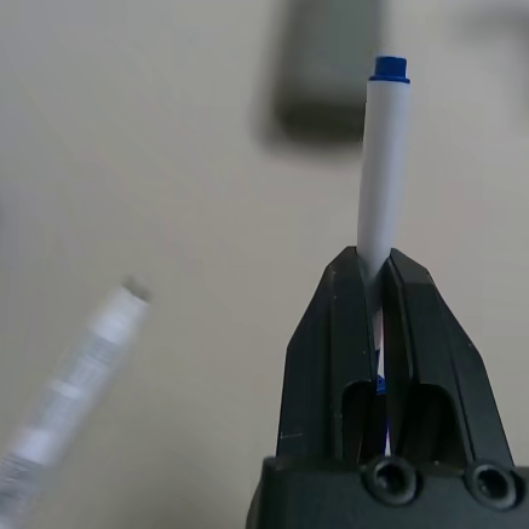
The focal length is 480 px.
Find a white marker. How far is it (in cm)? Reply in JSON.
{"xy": [9, 493], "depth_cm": 18.2}
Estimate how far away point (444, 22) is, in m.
0.371
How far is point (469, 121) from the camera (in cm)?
31.1
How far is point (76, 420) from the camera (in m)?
0.197
